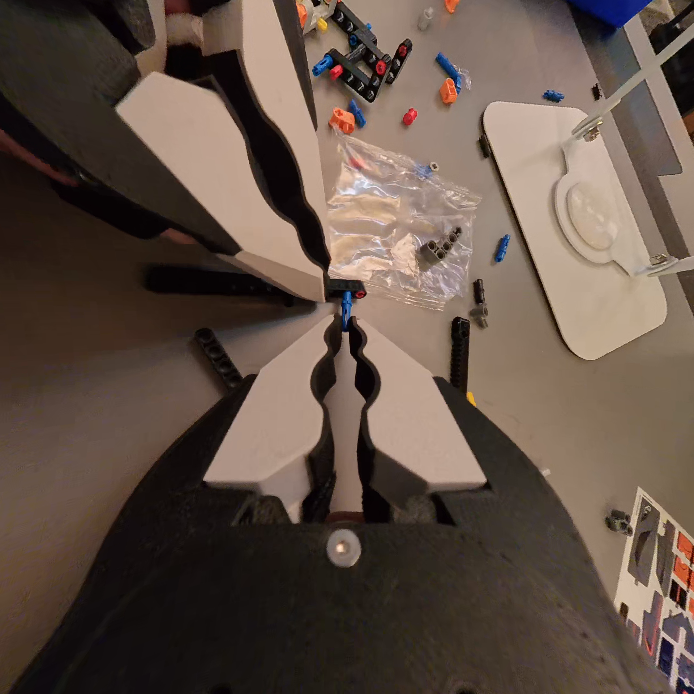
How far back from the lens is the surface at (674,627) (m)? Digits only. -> 0.214
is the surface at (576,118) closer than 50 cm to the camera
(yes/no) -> yes
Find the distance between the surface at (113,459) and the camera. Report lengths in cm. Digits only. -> 11.6
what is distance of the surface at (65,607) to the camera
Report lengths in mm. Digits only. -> 103
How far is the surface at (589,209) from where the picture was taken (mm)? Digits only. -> 254
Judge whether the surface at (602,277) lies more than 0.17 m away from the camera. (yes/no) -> yes
